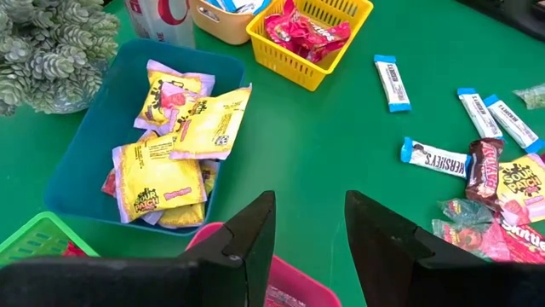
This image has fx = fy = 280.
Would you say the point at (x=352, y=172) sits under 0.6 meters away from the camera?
yes
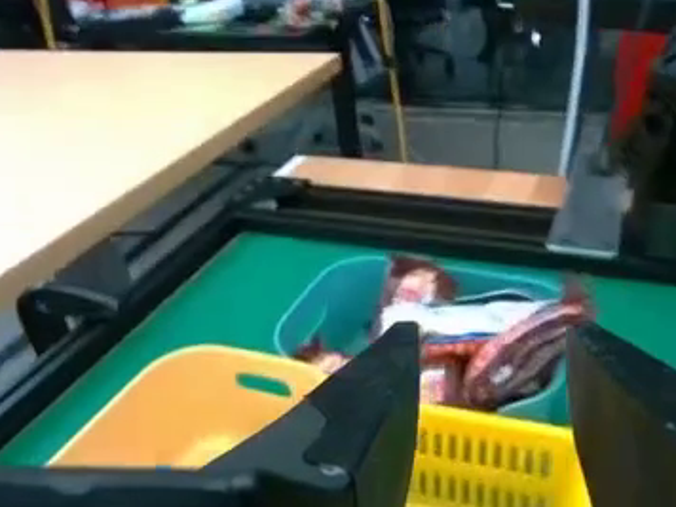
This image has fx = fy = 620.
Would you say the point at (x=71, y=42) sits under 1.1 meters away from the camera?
no
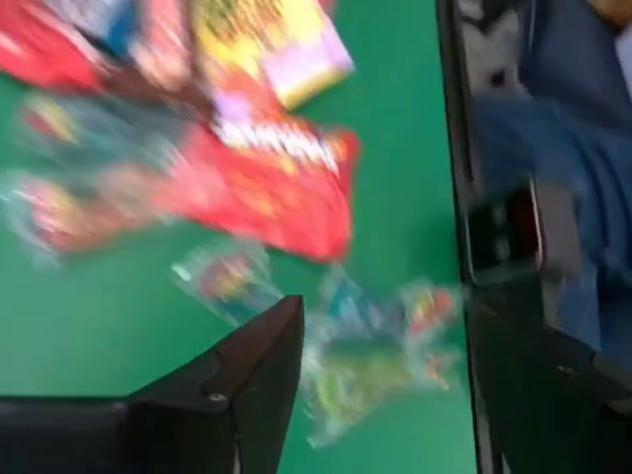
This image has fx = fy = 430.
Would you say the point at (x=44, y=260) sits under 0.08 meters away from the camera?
no
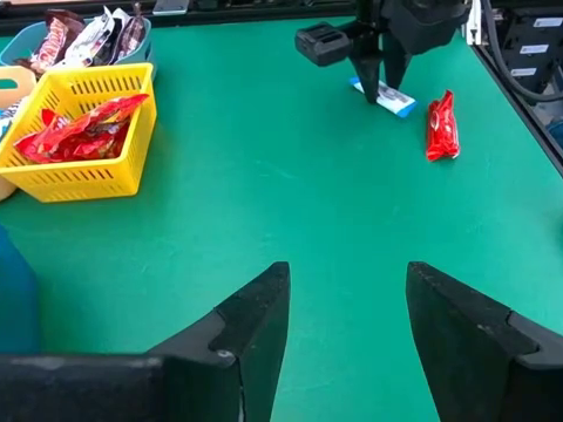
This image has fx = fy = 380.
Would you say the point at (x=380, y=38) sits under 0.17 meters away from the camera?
no
